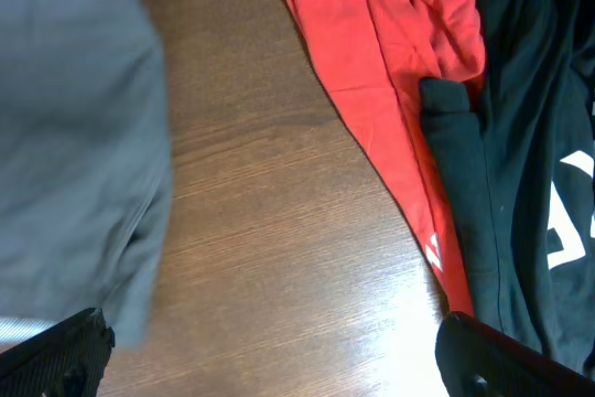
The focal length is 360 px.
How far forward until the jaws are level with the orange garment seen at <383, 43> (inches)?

Roughly 10.4 inches ahead of the tips.

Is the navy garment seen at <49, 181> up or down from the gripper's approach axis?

It's down in the gripper's frame.

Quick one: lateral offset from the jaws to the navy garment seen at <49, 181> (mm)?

191 millimeters to the left, approximately.

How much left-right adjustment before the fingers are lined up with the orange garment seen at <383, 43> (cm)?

Should be 9.5 centimeters to the right.

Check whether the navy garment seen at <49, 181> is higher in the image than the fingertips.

Yes.

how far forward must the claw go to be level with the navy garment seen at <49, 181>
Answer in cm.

20.6 centimeters along the approach axis.

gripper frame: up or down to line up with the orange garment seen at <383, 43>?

Shift up.

